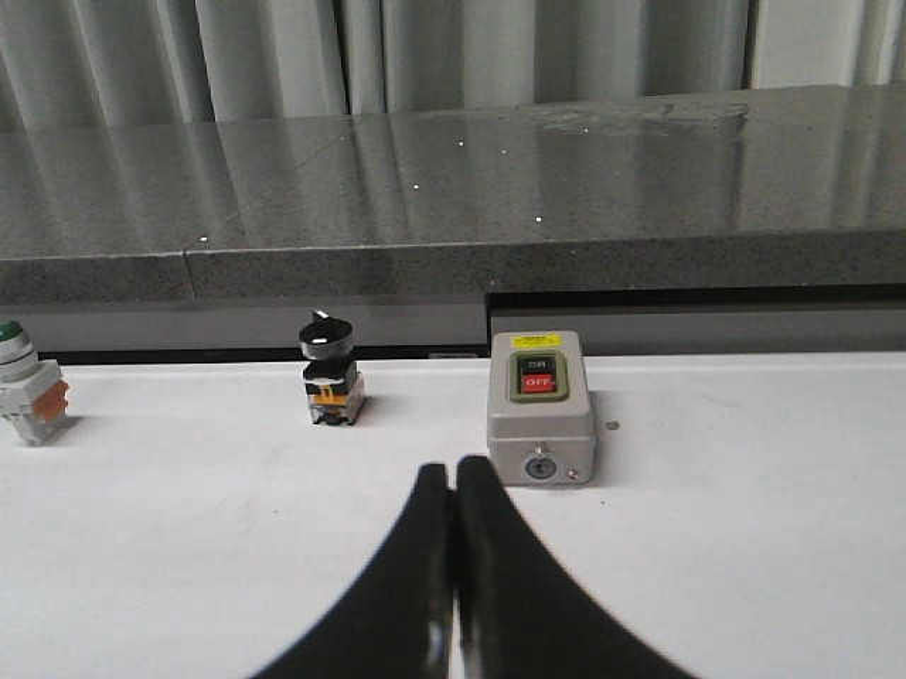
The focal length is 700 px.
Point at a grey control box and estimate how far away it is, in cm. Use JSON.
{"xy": [542, 437], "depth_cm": 37.9}
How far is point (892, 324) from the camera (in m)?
0.499
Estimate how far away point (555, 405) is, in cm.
38.1
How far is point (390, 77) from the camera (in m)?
1.067
